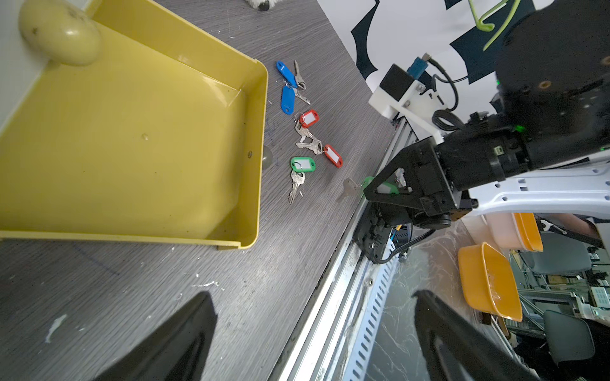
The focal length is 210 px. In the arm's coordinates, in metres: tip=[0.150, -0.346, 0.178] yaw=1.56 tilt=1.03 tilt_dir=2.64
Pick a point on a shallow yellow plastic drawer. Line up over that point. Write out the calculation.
Shallow yellow plastic drawer: at (258, 131)
Where the gripper would land: (210, 288)
Gap right in the image ≈ 0.012 m
Gap up in the image ≈ 0.152 m
Image right, in the arm's axes = (cos(yaw), sin(yaw)) = (cos(1.56), sin(1.56)) = (0.011, 1.000)
Image up, in the arm's axes = (-sin(yaw), cos(yaw)) = (-1.000, 0.011)
Move = gap right × image right + gap up × image up = 0.012 × (0.011, 1.000) + 0.152 × (-1.000, 0.011) = (-0.152, 0.014) m
New position = tip + move = (0.150, -0.346) + (-0.152, 0.014) = (-0.002, -0.332) m
Length of the move = √((-0.152)² + 0.014²) = 0.153 m
Lined up before moving (within 0.02 m)? 0.153 ≥ 0.02, so no
